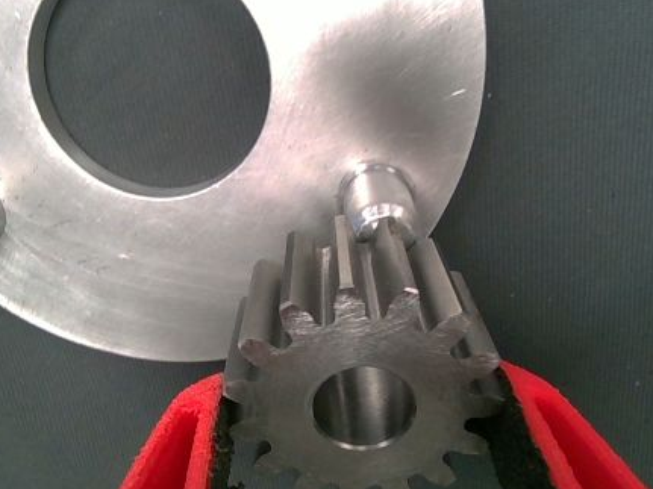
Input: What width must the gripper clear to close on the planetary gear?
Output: 1.5 inches.
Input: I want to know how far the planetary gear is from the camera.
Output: 3.2 inches.
